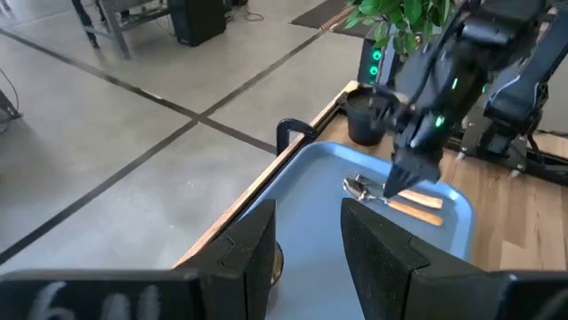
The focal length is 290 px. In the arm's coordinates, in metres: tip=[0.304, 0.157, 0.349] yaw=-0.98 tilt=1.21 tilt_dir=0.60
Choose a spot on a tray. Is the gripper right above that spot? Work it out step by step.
Tray: pixel (314, 294)
Going straight down, the gripper lands: below the picture
Error right in the picture ≈ 0.023 m
Error up in the picture ≈ 0.129 m
Picture right, in the arm's axes = (cos(yaw), sin(yaw)) = (cos(-0.98), sin(-0.98)) = (0.557, -0.830)
Picture up, in the arm's axes = (-sin(yaw), cos(yaw)) = (0.830, 0.557)
Move = error right * picture right + error up * picture up = 0.023 * (0.557, -0.830) + 0.129 * (0.830, 0.557) = (0.120, 0.053) m
Target = tip + move = (0.304, 0.157) + (0.120, 0.053) = (0.424, 0.210) m
Length of the move = sqrt(0.120^2 + 0.053^2) = 0.131 m
Lined up (within 0.02 m)? 0.131 >= 0.02, so no
